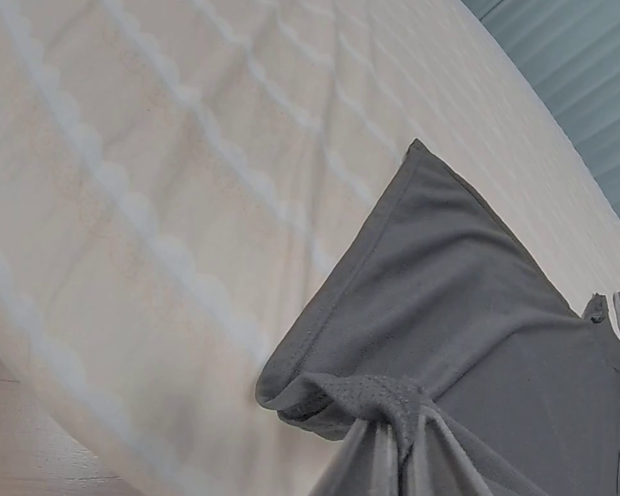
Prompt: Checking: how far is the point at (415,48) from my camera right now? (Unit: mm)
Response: Depth: 467 mm.

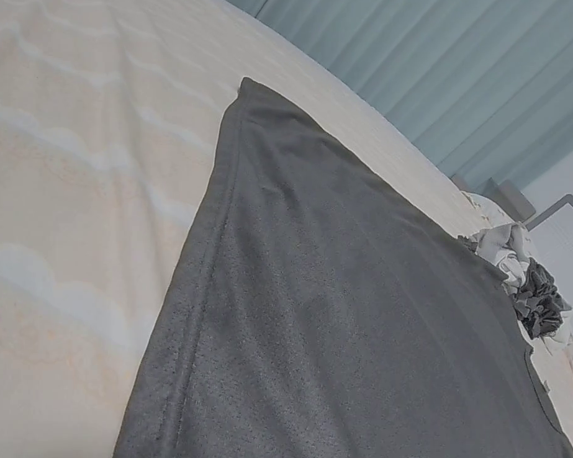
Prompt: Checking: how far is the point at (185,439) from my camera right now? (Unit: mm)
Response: Depth: 83 mm.

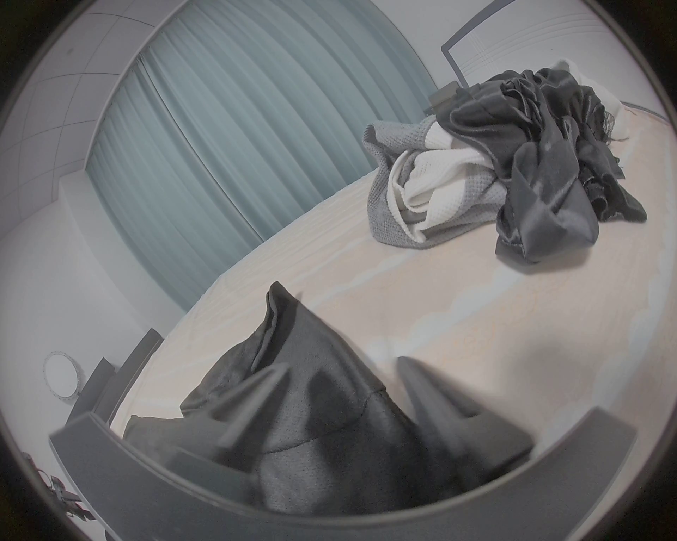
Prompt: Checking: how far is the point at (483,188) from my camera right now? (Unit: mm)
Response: Depth: 95 mm.

